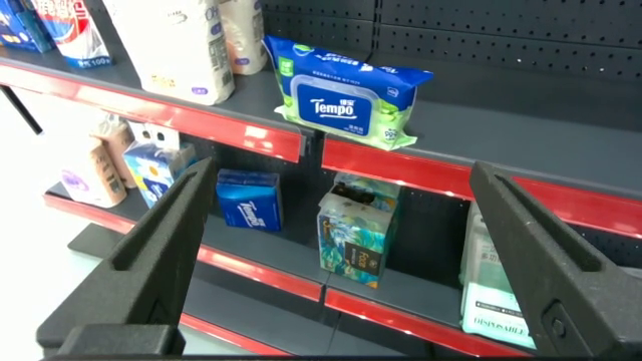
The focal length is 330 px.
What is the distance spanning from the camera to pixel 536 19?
493 mm

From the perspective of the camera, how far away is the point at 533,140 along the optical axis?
405 mm

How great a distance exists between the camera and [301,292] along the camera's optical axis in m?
0.66

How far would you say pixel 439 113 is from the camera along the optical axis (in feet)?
1.48

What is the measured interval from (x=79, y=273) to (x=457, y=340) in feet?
3.88

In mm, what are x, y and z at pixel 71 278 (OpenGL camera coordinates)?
(-831, -311, -1093)

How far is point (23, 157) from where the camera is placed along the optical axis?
1.12m

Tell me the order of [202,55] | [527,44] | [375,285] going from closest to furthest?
[202,55], [527,44], [375,285]

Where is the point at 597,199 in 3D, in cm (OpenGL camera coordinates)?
(29.7, -1.4, -34.8)

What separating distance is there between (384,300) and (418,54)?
45.8cm

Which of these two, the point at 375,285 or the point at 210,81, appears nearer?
the point at 210,81

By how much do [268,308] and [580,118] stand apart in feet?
2.53

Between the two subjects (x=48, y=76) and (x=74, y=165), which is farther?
(x=74, y=165)

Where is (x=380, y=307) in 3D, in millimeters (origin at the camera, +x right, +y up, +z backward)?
(116, -233, -625)

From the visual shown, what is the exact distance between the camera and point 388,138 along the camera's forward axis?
1.253 feet

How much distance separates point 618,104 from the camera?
46.7 centimetres

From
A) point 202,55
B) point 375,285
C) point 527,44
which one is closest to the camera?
point 202,55

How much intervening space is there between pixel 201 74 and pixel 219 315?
0.66 m

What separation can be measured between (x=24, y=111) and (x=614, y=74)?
133.1 cm

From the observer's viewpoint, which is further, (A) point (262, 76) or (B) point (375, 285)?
(B) point (375, 285)

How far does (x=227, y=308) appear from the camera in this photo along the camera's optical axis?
868mm

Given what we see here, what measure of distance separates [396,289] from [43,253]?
3.957ft

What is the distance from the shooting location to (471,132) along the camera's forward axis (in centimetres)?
41.6
